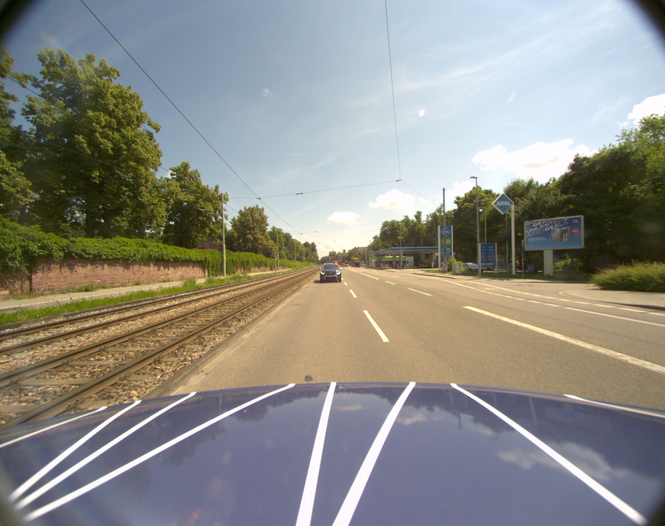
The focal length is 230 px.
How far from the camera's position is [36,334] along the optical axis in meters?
6.03

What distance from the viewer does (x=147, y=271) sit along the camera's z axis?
17711 mm

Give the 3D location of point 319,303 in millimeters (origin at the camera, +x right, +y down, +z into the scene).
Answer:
(-612, 1586, 9827)

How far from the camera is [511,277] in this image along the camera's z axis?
848 inches

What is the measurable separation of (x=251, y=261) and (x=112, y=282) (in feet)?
81.3

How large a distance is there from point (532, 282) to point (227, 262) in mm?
32431

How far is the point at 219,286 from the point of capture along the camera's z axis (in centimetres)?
1760

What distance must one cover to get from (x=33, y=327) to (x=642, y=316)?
17646 millimetres

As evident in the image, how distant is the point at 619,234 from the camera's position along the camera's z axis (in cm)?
1910

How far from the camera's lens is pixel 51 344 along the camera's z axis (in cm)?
506

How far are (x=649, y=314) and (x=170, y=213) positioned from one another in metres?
39.2

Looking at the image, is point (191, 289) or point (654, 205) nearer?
point (191, 289)

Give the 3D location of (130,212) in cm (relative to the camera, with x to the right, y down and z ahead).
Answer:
(-1846, -478, 2120)

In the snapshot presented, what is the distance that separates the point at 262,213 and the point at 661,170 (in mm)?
58952

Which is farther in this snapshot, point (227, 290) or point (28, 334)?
point (227, 290)

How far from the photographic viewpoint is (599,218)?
19.7 m

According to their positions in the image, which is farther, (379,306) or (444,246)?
(444,246)

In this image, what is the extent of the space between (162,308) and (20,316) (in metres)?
3.64

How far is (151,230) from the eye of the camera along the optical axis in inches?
950

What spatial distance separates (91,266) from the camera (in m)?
13.6

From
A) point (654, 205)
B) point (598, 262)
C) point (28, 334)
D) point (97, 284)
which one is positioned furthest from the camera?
point (598, 262)

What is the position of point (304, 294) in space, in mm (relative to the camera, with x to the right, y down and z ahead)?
(-1637, 1576, 12868)

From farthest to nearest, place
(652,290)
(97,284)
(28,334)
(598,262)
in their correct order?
1. (598,262)
2. (97,284)
3. (652,290)
4. (28,334)
